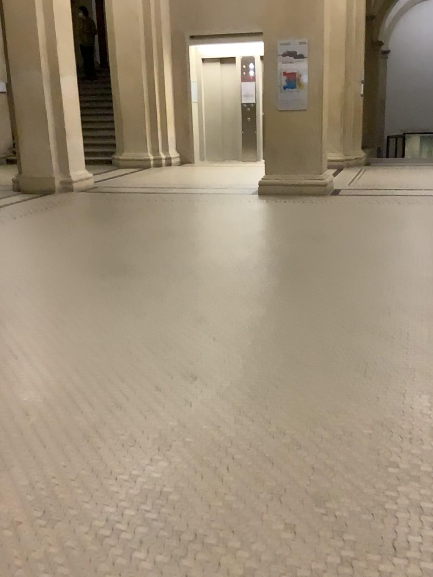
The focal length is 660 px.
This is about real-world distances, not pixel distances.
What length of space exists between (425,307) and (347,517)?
2.32 m

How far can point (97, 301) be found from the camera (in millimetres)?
4638

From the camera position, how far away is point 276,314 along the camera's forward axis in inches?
168

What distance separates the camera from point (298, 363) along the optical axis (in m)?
3.50

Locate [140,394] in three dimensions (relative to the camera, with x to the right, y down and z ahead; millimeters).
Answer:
(-365, 514, 3212)

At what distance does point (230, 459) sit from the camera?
103 inches

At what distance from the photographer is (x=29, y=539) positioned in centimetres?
219

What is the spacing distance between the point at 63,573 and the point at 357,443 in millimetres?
1253

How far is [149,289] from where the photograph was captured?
487 cm

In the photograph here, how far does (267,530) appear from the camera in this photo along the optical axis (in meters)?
2.18

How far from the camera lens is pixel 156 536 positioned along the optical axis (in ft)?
7.16

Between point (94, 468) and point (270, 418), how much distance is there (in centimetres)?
80

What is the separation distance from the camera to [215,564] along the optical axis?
80.2 inches

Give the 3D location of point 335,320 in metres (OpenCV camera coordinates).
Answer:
(0.75, 0.20, 4.11)

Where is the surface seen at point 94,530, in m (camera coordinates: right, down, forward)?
(-0.41, 0.81, 2.22)

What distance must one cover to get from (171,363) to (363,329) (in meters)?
1.20
